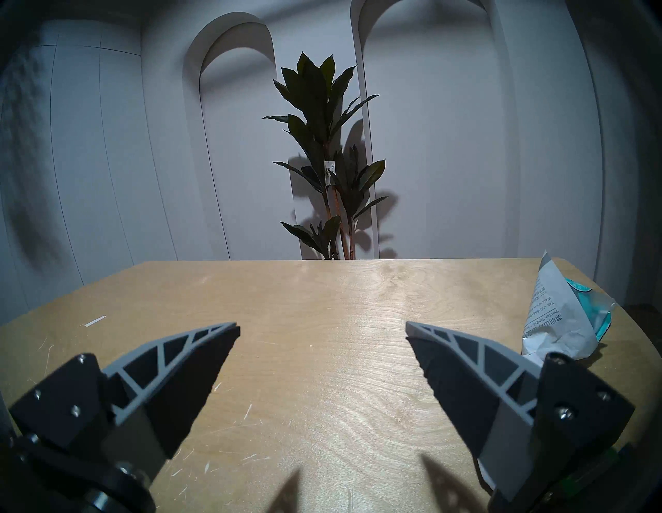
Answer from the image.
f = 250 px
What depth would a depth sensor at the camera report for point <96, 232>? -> 147 cm
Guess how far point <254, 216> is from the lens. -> 196 cm
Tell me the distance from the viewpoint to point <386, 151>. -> 153 cm
